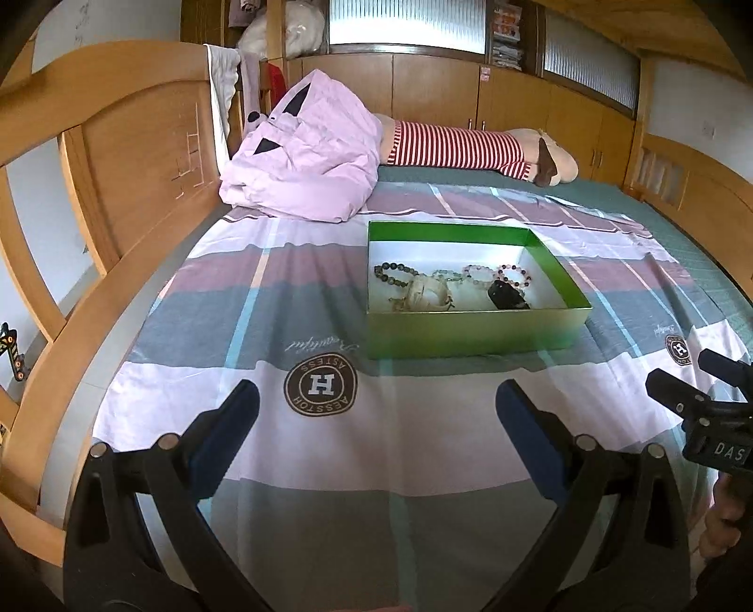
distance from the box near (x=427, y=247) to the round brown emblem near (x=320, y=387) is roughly two hundred seventy-seven millimetres
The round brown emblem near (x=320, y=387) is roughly seventy-eight millimetres across.
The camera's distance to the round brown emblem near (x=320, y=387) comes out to two hundred eighty-eight millimetres.
